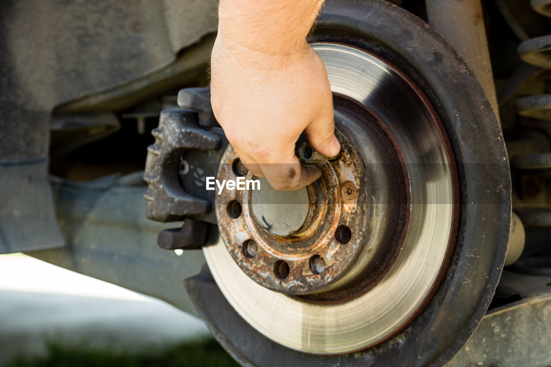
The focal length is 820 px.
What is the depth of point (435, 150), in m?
0.71
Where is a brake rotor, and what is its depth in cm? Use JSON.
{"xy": [417, 239], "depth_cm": 72.2}
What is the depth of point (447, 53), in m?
0.70
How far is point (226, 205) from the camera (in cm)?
78.4
